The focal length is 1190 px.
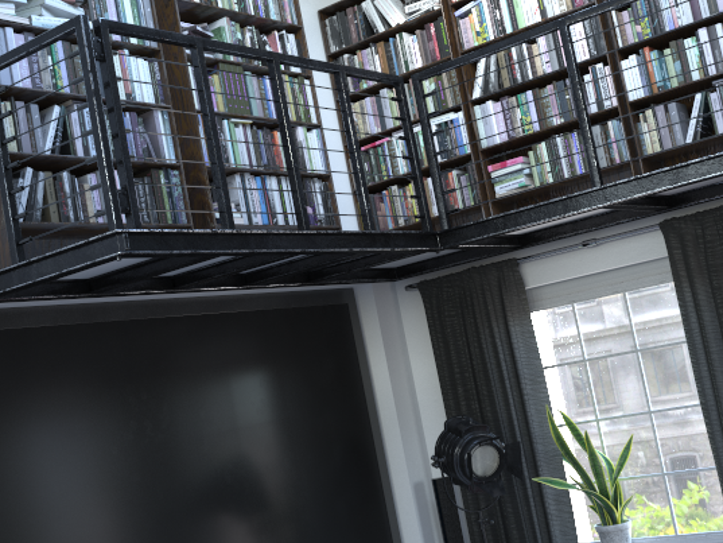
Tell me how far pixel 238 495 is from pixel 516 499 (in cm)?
172

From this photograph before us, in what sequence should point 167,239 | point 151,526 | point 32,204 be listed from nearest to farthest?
point 167,239 → point 32,204 → point 151,526

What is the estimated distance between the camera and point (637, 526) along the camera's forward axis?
6.71 metres

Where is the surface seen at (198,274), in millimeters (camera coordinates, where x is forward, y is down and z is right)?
(5674, 13, -779)

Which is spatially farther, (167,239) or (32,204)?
(32,204)

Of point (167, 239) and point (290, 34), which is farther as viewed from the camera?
point (290, 34)

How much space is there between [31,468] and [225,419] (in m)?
1.26

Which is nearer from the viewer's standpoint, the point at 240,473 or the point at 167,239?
the point at 167,239

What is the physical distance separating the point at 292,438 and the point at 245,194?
1399 millimetres

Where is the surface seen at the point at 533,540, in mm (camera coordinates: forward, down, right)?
(6769, 1516, 968)

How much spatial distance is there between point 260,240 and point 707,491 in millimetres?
3010

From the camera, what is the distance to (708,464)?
6.47 metres

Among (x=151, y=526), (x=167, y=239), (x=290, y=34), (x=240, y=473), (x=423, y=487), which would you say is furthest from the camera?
(x=423, y=487)

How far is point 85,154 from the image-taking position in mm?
5202

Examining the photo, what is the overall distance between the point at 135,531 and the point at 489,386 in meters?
2.38

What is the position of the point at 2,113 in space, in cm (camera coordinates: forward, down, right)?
(471, -63, -144)

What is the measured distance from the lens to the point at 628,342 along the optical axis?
22.0 ft

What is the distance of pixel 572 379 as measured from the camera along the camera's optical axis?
6910 millimetres

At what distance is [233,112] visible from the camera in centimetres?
606

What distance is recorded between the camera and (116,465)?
17.9 feet

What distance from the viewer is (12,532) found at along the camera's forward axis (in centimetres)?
493

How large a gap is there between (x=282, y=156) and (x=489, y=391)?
6.06 ft

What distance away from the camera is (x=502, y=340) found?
6.85 meters
